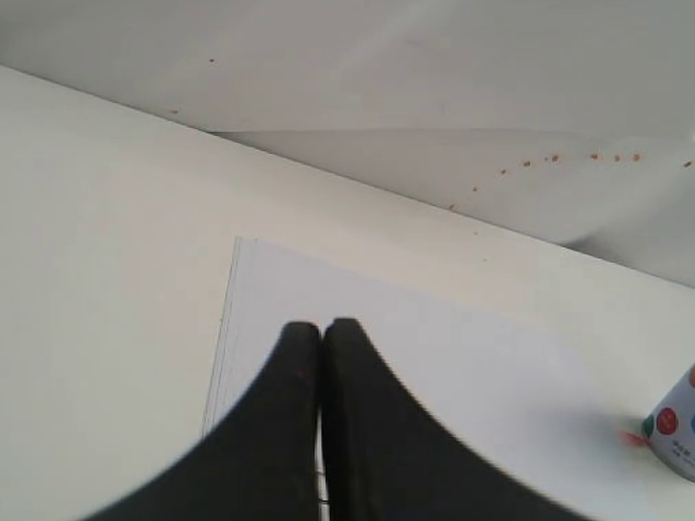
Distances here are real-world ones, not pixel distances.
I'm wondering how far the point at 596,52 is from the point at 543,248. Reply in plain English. ~23.4 centimetres
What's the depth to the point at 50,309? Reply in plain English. Maybe 40.3 centimetres.
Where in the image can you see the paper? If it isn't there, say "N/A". 429,358
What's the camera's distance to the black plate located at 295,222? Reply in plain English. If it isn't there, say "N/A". N/A
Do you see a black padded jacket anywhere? No
